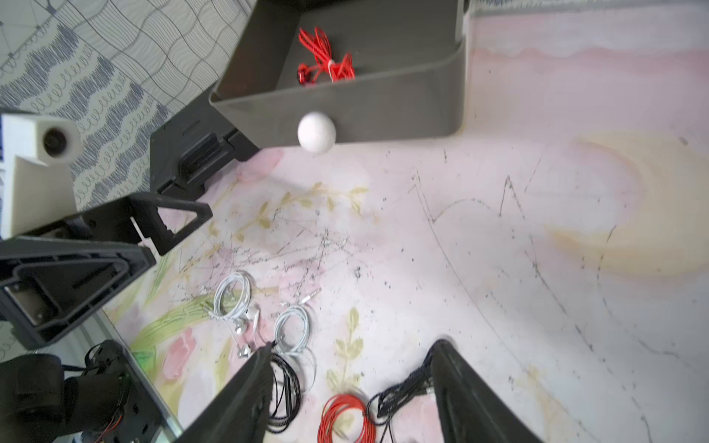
Question: If y grows downward from the top of the photo, does the white knob at column 316, row 126 have a smaller y than the red coil at column 318, row 45?
Answer: no

Question: With scissors working up from the picture's bottom, which of the red coil at column 318, row 45 or the white knob at column 316, row 126 do they reach first?
Answer: the white knob

